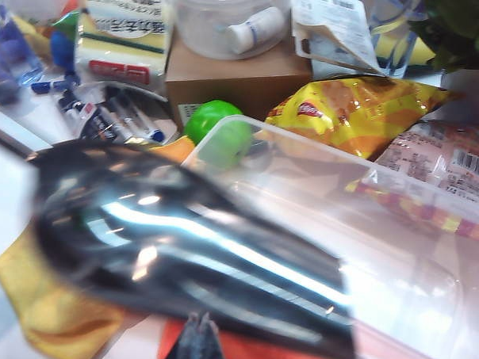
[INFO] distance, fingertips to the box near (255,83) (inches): 15
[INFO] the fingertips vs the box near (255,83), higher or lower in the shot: lower
